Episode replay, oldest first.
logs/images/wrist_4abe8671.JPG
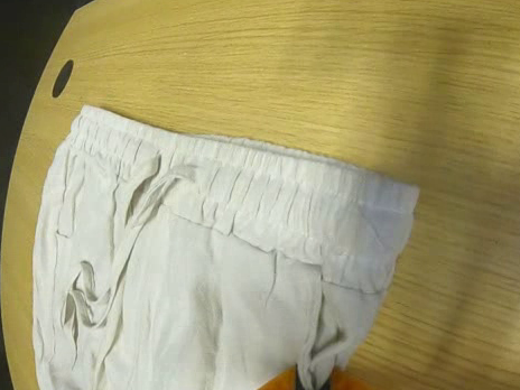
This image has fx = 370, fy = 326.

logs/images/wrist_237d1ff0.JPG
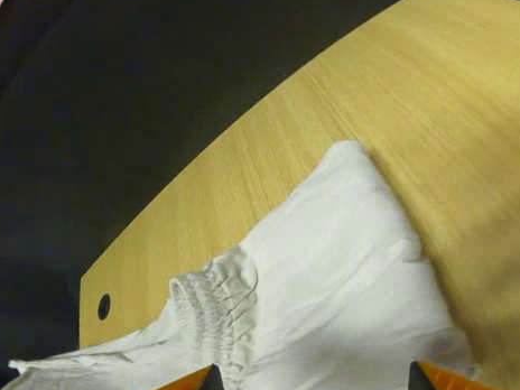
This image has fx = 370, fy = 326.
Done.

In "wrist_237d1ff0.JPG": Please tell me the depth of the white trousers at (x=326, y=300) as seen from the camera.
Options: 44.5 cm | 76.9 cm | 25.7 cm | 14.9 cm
25.7 cm
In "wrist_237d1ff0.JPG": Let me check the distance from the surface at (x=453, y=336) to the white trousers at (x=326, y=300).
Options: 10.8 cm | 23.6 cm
10.8 cm
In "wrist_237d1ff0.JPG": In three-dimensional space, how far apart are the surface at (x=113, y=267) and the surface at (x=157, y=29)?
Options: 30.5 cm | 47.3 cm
47.3 cm
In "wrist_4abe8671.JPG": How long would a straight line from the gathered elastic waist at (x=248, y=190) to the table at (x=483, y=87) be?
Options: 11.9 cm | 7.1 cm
11.9 cm
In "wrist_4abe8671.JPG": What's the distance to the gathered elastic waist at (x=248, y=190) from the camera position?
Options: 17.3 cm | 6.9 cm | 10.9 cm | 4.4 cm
17.3 cm
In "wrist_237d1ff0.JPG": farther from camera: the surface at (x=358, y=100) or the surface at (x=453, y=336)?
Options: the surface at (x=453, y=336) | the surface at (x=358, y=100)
the surface at (x=358, y=100)
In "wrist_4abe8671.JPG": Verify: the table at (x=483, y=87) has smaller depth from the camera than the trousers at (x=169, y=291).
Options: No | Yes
Yes
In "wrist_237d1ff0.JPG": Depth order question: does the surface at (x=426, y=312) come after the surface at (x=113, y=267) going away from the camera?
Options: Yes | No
No
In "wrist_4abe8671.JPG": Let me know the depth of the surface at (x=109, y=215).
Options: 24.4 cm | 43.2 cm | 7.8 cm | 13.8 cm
24.4 cm
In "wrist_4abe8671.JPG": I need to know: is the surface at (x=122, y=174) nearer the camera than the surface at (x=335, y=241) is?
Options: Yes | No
No
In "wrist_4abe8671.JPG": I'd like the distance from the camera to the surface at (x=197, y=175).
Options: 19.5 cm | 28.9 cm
19.5 cm
